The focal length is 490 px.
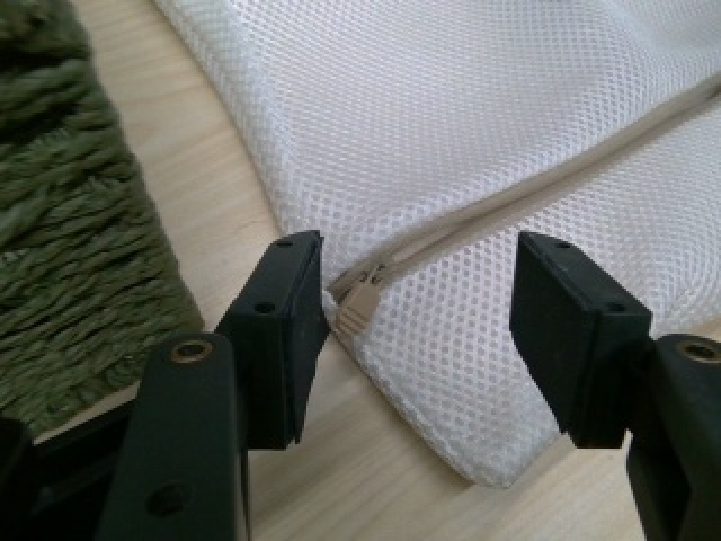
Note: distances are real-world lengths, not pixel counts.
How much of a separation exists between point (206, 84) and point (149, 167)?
0.153 feet

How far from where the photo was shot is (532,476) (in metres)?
0.148

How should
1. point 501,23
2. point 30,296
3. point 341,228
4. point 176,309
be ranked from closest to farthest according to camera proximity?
1. point 30,296
2. point 176,309
3. point 341,228
4. point 501,23

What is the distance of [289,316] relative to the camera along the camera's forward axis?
7.9 cm

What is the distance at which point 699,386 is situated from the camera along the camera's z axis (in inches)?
2.46

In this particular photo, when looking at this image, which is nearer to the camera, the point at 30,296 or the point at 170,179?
the point at 30,296

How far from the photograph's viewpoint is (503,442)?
0.453 ft

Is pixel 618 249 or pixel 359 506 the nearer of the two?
pixel 359 506

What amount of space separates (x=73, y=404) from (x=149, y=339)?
27 mm

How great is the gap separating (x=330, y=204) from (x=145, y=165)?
7.2cm

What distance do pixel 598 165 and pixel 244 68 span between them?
0.489ft

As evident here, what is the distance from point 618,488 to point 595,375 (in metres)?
0.098

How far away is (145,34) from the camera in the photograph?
21.4 cm

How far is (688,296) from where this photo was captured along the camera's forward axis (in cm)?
17.6

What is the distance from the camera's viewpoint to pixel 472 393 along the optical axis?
14.8cm

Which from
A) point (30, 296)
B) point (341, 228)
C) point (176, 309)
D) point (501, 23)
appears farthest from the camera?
point (501, 23)

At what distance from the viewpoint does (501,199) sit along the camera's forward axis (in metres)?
0.177

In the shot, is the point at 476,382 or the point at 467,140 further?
the point at 467,140

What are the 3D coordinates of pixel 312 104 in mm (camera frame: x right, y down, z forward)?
(-19, -65, 191)

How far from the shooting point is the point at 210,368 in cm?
6.9

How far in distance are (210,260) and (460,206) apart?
8.9cm

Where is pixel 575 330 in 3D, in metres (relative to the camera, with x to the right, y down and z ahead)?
(0.036, 0.010, 0.079)

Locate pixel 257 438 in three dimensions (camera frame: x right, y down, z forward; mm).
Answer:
(-17, 28, 83)
